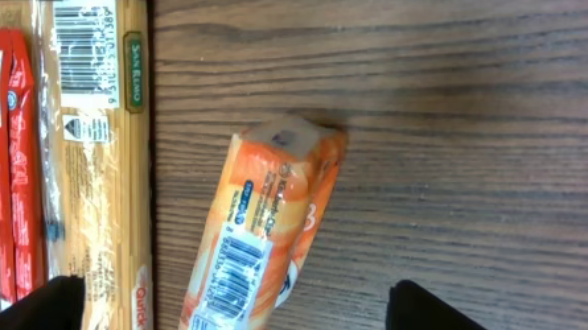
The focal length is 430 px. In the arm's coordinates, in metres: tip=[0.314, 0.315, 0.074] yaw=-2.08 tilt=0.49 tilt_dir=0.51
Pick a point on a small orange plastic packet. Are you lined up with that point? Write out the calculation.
Small orange plastic packet: at (286, 153)
Where the gripper would land: (283, 246)
Offset right in the picture: about 0.001 m
Offset up in the picture: about 0.027 m
Picture right, in the arm's axes = (cos(yaw), sin(yaw)) = (cos(-2.08), sin(-2.08)) = (-0.487, -0.873)
Picture up, in the arm's axes = (-sin(yaw), cos(yaw)) = (0.873, -0.487)
Move = offset right * picture right + offset up * picture up = 0.001 * (-0.487, -0.873) + 0.027 * (0.873, -0.487) = (0.023, -0.014) m
Target = tip + move = (0.314, 0.315) + (0.023, -0.014) = (0.337, 0.301) m
Length of the move = sqrt(0.023^2 + (-0.014)^2) = 0.027 m
Lined up (within 0.02 m)? 0.027 >= 0.02, so no
